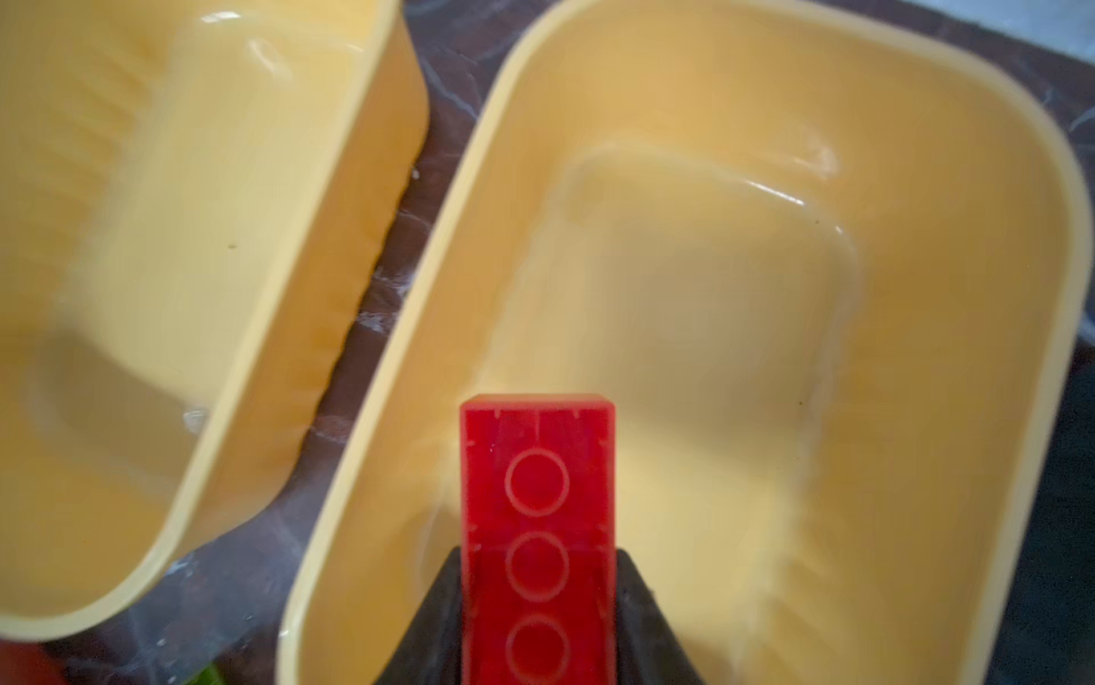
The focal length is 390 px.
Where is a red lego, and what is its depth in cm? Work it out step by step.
Location: (538, 443)
Edges: (463, 540), (614, 540)
Span in the image = 614 − 463 = 151 px
True span ≈ 3.0 cm
Distance from the camera = focal length × true span ÷ span in the image = 390 × 3.0 ÷ 151 = 7.7 cm
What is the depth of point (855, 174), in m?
0.142
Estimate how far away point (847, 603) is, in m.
0.121
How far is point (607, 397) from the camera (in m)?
0.163
